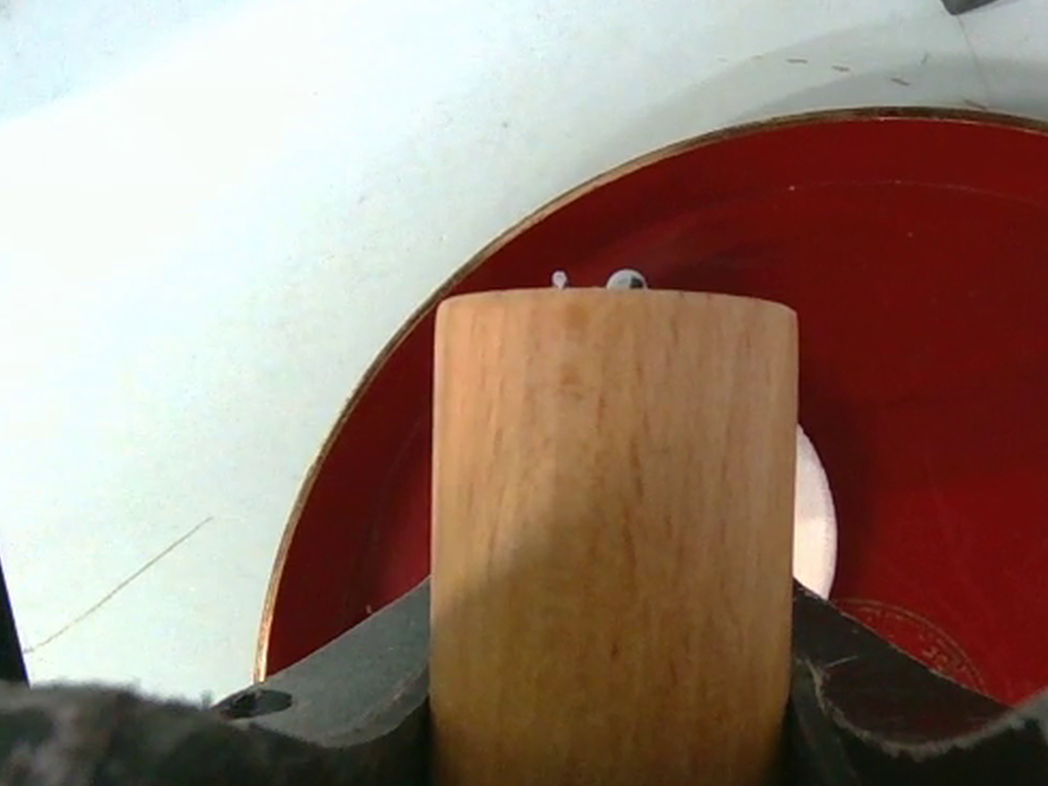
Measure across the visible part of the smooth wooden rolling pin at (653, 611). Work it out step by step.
True span ~ 3.2 cm
Endpoints: (431, 608), (788, 613)
Span in the image = sqrt((788 - 431)**2 + (613 - 608)**2) = 357 px
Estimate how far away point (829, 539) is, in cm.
22.6
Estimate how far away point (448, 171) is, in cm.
25.4
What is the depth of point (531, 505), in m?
0.075
